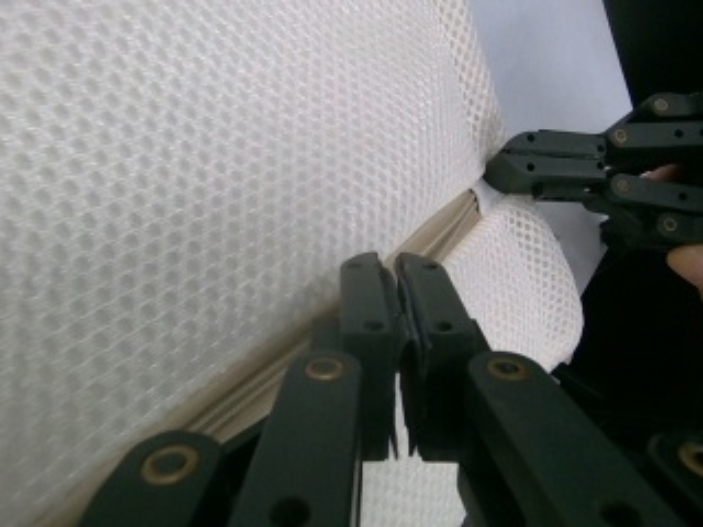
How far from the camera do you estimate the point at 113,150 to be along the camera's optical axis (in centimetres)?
10.1

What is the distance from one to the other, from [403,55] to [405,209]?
0.056 meters

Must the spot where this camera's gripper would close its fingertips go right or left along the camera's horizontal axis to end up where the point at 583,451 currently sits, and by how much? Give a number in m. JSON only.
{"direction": "right", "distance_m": 0.019}

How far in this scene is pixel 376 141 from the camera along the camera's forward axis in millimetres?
152

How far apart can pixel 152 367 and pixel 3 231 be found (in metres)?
0.038

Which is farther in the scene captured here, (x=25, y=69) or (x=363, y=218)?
(x=363, y=218)

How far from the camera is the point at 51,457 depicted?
9.0 cm

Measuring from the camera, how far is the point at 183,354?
0.092 m

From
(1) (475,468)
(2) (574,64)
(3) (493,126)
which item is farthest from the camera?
(2) (574,64)

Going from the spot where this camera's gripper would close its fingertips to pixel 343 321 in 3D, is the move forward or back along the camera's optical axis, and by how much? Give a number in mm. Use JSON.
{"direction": "back", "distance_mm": 32}

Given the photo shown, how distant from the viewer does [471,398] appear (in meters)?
0.069

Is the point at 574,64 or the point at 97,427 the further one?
the point at 574,64

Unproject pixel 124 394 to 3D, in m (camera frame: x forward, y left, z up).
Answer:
(0.082, 0.040, -0.023)

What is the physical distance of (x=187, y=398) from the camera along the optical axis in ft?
0.294

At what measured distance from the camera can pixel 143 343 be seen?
94 mm

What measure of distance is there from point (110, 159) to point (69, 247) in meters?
0.021

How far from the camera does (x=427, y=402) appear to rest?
79 mm

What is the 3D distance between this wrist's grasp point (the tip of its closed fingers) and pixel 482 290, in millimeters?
78

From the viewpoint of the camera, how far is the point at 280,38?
135 millimetres

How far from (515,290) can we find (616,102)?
0.218m

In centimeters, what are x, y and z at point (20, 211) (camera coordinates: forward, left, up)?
(8.9, 6.3, 1.0)

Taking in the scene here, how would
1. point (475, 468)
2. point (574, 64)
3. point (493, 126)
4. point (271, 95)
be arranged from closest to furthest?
point (475, 468) → point (271, 95) → point (493, 126) → point (574, 64)

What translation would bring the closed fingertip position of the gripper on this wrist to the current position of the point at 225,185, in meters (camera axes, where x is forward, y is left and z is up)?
(0.004, 0.039, 0.027)

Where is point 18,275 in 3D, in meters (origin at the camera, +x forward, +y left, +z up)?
(0.088, 0.063, -0.002)

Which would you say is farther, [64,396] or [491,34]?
[491,34]

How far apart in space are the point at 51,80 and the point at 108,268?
0.040 m

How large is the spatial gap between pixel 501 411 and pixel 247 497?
33 millimetres
